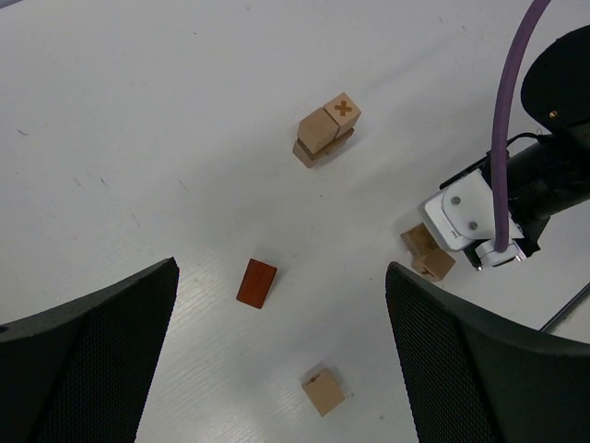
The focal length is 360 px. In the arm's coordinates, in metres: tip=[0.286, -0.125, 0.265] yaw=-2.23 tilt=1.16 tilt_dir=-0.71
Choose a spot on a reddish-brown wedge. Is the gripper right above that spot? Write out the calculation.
Reddish-brown wedge: pixel (256, 281)
Where the gripper would land: (264, 302)
Offset right in the picture ≈ -0.010 m
Offset up in the picture ≈ 0.020 m
Picture right, in the arm's axes = (cos(yaw), sin(yaw)) = (cos(-2.23), sin(-2.23)) = (-0.612, -0.790)
Picture up, in the arm's axes = (-sin(yaw), cos(yaw)) = (0.790, -0.612)
Move = offset right × picture right + offset up × picture up = -0.010 × (-0.612, -0.790) + 0.020 × (0.790, -0.612) = (0.022, -0.004) m
Goal = tip + move = (0.286, -0.125) + (0.022, -0.004) = (0.308, -0.129) m
Length of the move = √(0.022² + (-0.004)²) = 0.022 m
Lined up (within 0.02 m)? 0.022 ≥ 0.02, so no
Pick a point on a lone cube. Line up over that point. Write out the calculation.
Lone cube: pixel (324, 390)
Where the gripper would land: (264, 302)
Offset right in the picture ≈ 0.062 m
Offset up in the picture ≈ -0.085 m
Picture right, in the arm's axes = (cos(yaw), sin(yaw)) = (cos(-2.23), sin(-2.23)) = (-0.612, -0.790)
Picture up, in the arm's axes = (-sin(yaw), cos(yaw)) = (0.790, -0.612)
Move = offset right × picture right + offset up × picture up = 0.062 × (-0.612, -0.790) + (-0.085) × (0.790, -0.612) = (-0.105, 0.003) m
Goal = tip + move = (0.286, -0.125) + (-0.105, 0.003) = (0.181, -0.122) m
Length of the move = √((-0.105)² + 0.003²) = 0.105 m
Lined up already (within 0.02 m)? 0.105 ≥ 0.02, so no
